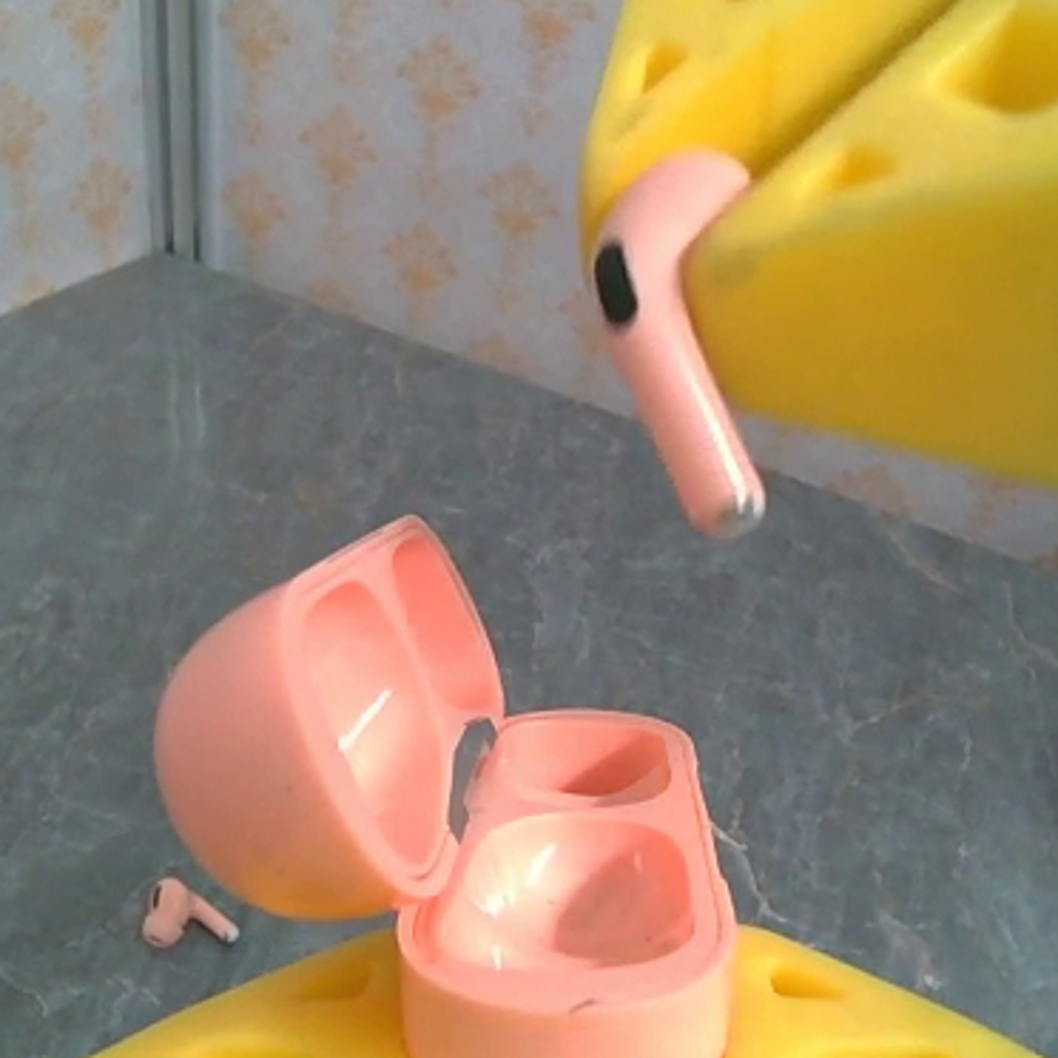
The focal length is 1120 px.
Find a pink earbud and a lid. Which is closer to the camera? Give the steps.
Pink earbud: at (669, 206), depth ≈ 8.9 cm
Lid: at (317, 712), depth ≈ 6.1 cm
Comparison: 6.1 < 8.9
Closer: lid
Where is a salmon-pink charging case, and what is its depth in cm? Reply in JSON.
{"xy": [570, 931], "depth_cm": 7.2}
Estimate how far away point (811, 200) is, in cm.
8.3
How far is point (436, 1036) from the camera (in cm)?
6.4
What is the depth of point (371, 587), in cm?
8.4
